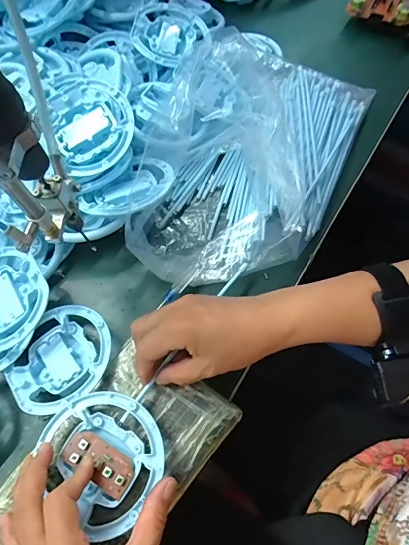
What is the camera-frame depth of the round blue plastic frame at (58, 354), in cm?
37.8
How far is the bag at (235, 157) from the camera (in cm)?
46.4
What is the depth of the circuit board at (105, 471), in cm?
31.8
